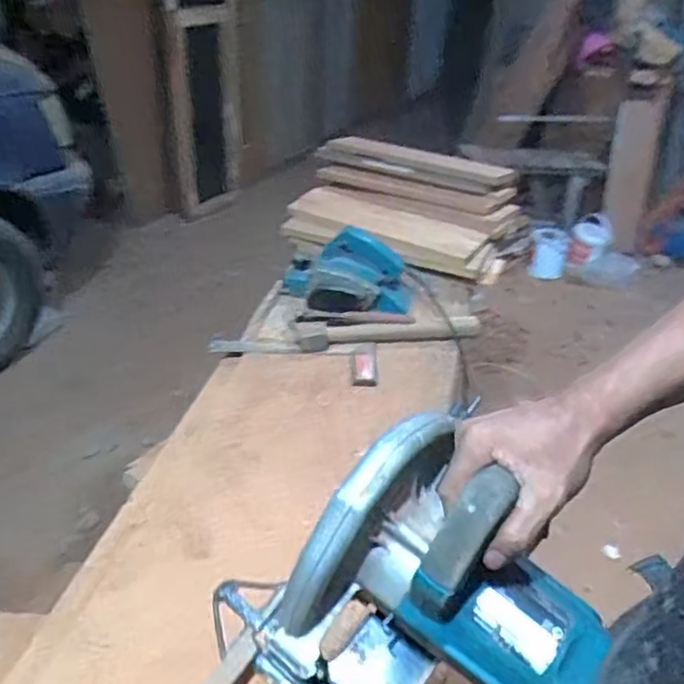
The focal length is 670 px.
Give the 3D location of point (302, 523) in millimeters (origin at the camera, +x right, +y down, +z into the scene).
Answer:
(-55, 250, 921)

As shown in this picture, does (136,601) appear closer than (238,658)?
No

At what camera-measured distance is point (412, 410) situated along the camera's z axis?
1.163 meters

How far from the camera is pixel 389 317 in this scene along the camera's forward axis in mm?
1297

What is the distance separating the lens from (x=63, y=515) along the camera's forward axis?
2.164 metres

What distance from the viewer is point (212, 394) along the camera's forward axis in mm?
1122

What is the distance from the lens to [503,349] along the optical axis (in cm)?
258.8

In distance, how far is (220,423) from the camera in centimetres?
105.9

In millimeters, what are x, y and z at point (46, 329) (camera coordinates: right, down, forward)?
(-1158, -48, 2609)

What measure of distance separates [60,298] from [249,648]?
95.92 inches

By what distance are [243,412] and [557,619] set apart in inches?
27.64

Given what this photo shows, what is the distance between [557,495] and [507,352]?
2.201 m

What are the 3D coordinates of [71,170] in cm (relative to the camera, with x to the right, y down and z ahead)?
(-106.9, -68.0, 263.5)

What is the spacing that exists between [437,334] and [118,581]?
0.734 metres

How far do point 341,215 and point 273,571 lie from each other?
0.945 m

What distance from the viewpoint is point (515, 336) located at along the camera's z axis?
106.35 inches

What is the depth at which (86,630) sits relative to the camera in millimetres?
770

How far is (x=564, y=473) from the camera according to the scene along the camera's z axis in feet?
1.458

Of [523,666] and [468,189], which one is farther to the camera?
[468,189]

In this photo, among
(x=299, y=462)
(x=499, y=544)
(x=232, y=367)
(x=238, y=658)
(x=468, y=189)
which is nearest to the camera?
(x=499, y=544)

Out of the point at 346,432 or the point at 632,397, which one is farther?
the point at 346,432

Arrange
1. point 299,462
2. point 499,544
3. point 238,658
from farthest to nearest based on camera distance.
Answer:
1. point 299,462
2. point 238,658
3. point 499,544

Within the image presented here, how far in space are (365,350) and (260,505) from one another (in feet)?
1.295
